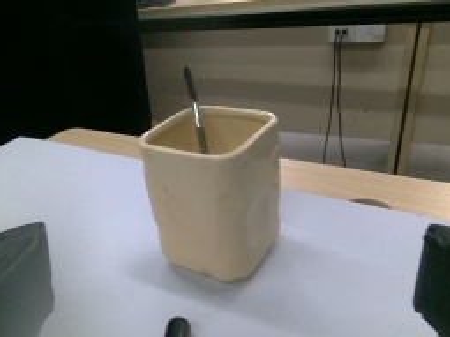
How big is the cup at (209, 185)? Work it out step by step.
True size ~ 13.1 cm
Endpoints: (209, 106), (209, 274)
Apparent size = 274 - 106 = 168 px
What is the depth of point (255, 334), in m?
0.249
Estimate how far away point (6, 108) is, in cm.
118.9
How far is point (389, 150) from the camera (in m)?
1.400
